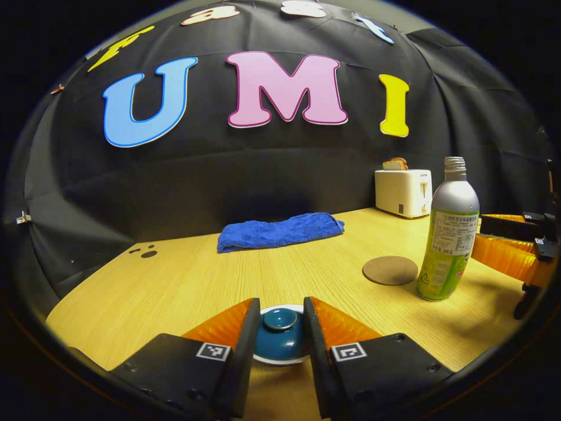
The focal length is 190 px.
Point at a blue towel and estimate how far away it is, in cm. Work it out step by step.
Location: (252, 234)
Endpoints: (218, 240), (344, 223)
Span in pixels = sqrt((344 - 218)**2 + (240 - 223)**2) = 127 px
Physical span ~ 32.9 cm
Depth = focal length * physical span / span in pixels = 190 * 32.9 / 127 = 49.2 cm
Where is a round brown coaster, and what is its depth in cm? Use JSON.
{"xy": [388, 269], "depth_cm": 25.2}
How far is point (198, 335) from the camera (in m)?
0.08
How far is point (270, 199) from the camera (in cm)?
56.3
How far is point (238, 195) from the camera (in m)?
0.54
